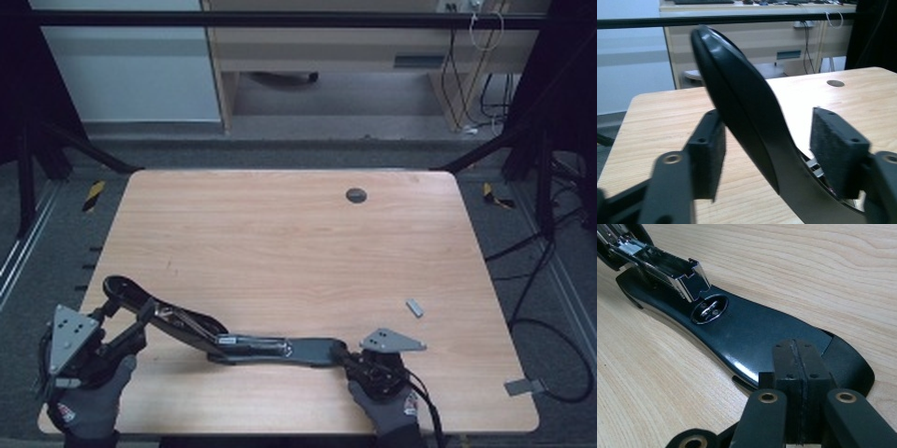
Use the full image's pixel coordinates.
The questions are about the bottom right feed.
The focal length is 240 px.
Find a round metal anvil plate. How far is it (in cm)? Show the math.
Pixel: (708, 310)
Edges: (691, 318), (727, 300)
Apparent size = √((727 − 691)² + (318 − 300)²) = 40 px
Real size ≈ 2.7 cm
Distance = focal length × real size ÷ apparent size = 240 × 2.7 ÷ 40 = 16.2 cm
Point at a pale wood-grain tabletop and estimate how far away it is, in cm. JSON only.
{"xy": [895, 282], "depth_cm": 15.7}
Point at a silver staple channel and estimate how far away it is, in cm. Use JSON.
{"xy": [662, 266], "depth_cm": 15.8}
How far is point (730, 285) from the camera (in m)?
0.202
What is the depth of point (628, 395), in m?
0.153
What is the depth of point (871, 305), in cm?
15.0
